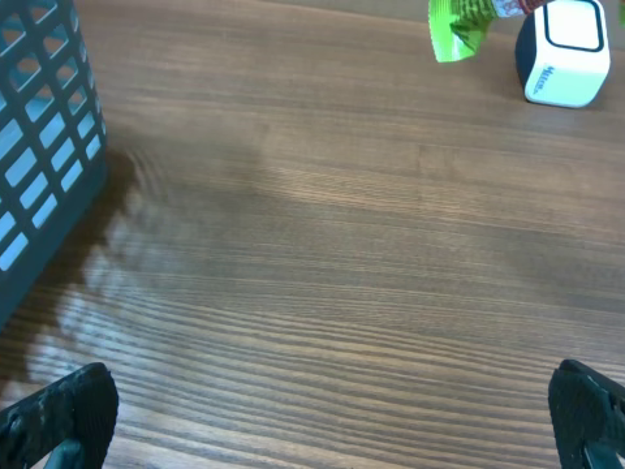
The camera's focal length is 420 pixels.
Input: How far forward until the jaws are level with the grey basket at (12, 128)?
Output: 177 mm
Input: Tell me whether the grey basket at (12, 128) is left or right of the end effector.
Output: Left
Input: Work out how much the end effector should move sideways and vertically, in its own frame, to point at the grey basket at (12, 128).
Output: 190 mm to the left, 20 mm up
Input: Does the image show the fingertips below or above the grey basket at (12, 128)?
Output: Below
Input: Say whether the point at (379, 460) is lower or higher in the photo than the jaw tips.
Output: Lower
